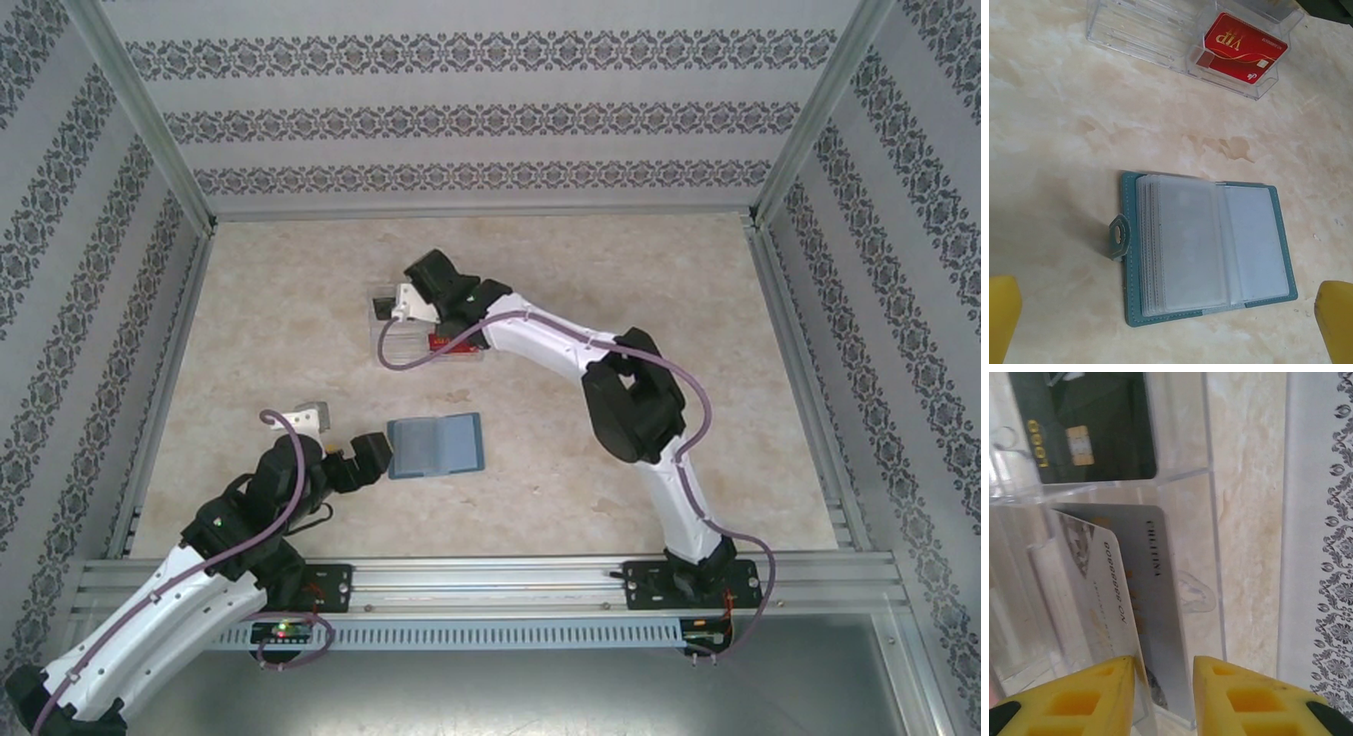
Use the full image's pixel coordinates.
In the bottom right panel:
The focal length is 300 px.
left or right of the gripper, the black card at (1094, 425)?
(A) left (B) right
A
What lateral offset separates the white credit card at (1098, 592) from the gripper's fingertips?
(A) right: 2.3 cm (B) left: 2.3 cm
B
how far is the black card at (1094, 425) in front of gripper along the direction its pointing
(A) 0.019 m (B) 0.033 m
A
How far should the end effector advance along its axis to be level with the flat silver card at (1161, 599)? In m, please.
0.013 m.
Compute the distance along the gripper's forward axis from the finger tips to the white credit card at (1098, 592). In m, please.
0.022 m.
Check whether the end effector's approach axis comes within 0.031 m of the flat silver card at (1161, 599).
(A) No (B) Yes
B
